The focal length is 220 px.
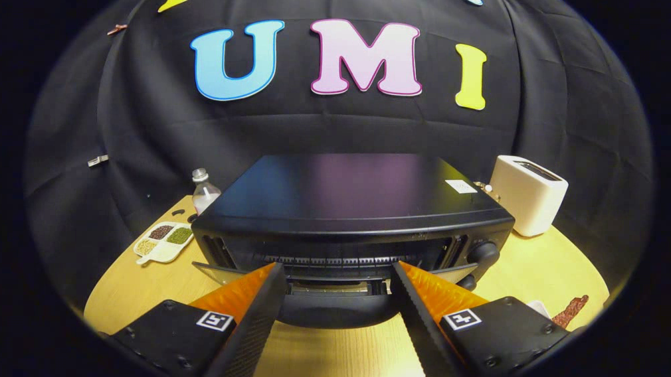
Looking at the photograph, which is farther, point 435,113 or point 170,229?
point 435,113

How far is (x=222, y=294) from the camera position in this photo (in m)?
0.094

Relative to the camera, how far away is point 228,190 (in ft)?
0.763

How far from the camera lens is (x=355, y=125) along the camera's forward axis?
2.096ft

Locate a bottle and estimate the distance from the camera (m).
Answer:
(202, 191), 0.326 m

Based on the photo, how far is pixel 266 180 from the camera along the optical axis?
25.7cm

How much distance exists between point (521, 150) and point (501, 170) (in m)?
0.486

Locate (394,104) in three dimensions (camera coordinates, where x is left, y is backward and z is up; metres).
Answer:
(-0.186, -0.615, 0.300)

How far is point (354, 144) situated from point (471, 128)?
0.458 meters

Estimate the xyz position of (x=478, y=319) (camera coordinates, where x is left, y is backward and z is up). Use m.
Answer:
(-0.058, -0.058, -0.063)

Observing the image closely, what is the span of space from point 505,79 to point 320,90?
77.1 centimetres

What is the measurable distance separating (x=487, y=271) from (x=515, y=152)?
78.6cm

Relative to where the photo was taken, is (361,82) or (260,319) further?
(361,82)

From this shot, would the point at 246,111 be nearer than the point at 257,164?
No

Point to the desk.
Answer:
[332, 366]

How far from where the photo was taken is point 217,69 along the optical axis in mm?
501

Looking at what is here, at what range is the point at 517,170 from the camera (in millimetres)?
389

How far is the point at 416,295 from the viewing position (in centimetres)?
9.8

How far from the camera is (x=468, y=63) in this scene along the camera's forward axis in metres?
0.544
